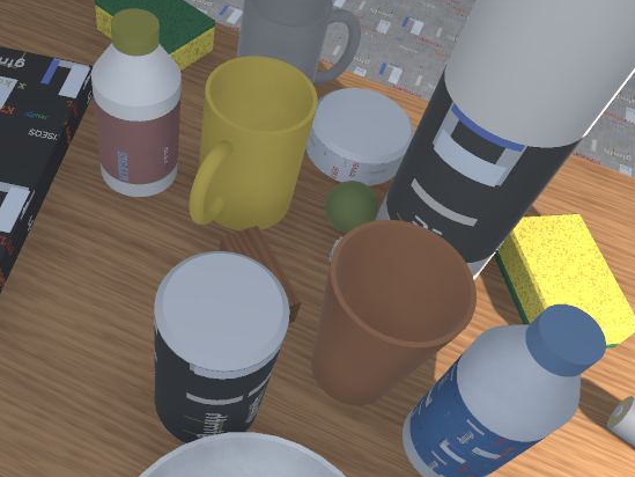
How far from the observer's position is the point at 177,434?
37.6 centimetres

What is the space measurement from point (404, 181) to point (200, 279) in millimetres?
182

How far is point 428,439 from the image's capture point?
1.256ft

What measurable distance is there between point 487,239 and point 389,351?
137 millimetres

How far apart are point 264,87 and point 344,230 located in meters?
0.12

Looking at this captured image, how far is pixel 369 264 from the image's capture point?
0.40 meters

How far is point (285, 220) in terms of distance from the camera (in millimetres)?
500

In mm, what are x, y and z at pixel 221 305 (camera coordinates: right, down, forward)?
(-46, 32, 308)

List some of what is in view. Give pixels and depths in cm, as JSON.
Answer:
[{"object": "cup", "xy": [394, 301], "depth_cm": 41.9}, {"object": "can", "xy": [215, 343], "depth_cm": 29.6}, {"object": "bottle", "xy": [137, 107], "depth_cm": 41.1}, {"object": "sponge", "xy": [172, 14], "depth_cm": 56.6}]

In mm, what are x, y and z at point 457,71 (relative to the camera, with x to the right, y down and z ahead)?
(76, -92, 369)

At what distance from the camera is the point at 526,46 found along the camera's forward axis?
32.5 centimetres

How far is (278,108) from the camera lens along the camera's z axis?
47.7 centimetres

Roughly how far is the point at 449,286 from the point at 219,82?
0.20 m

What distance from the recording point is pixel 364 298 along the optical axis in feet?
1.39

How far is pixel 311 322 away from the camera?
0.45 metres
